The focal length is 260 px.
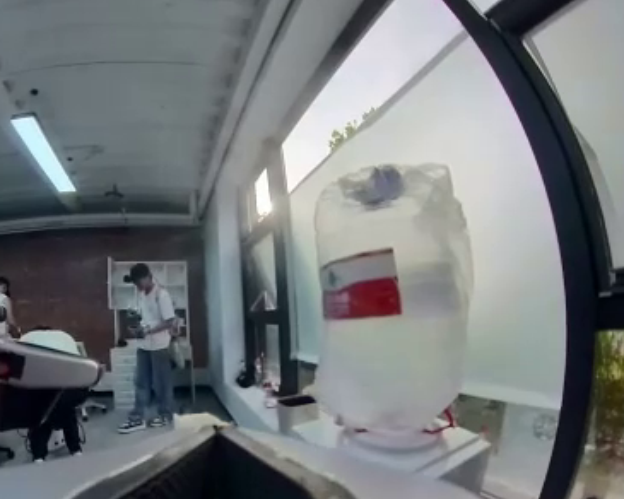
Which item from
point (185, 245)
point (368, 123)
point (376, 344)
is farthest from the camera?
point (185, 245)

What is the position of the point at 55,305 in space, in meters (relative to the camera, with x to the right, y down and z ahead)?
(-3.411, 0.630, 2.317)

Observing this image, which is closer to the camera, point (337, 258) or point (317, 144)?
point (337, 258)

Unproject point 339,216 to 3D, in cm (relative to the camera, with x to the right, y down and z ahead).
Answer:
(4.8, -5.8, 47.1)

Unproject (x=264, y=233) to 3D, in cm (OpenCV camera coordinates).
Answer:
(-45.3, -16.4, 252.5)

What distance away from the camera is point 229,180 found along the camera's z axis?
111.89 inches

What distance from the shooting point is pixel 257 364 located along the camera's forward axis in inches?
96.37

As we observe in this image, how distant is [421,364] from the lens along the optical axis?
368 millimetres

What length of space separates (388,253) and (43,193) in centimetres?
410.4

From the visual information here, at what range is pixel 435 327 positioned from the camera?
37.7 cm

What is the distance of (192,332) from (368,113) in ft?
10.826

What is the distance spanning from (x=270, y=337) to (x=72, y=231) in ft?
10.528

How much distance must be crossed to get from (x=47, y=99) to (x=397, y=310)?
8.789ft

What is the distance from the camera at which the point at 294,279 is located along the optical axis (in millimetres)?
2017

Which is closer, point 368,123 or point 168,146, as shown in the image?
point 368,123

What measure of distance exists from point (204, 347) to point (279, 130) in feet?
9.656

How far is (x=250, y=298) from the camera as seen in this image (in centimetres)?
274.1

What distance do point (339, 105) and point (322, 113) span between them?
0.648 ft

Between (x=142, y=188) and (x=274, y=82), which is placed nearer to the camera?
(x=274, y=82)

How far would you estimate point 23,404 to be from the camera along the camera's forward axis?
106 mm

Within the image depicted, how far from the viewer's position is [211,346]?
3.119 m

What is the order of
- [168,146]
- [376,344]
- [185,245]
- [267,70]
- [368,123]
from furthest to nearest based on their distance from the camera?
[185,245], [168,146], [267,70], [368,123], [376,344]

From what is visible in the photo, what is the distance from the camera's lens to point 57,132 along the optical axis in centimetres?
161.4
